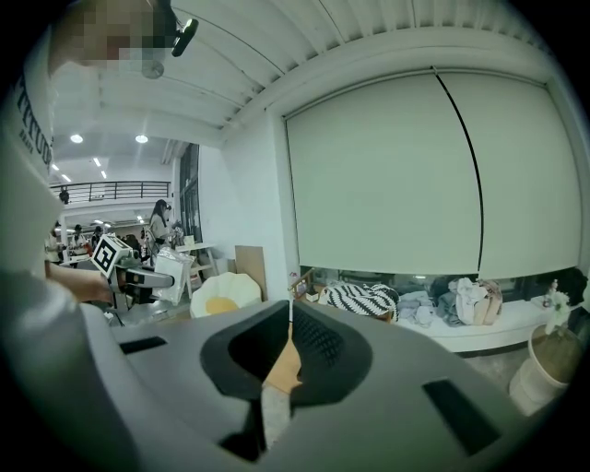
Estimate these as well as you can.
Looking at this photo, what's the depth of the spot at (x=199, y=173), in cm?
271.1 cm
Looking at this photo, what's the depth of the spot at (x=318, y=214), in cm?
139.4 cm
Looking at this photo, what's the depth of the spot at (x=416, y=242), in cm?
89.9 cm
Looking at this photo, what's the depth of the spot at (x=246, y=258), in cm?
184.9 cm
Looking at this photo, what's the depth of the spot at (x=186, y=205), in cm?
428.9 cm
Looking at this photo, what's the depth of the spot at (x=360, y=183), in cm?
111.0 cm
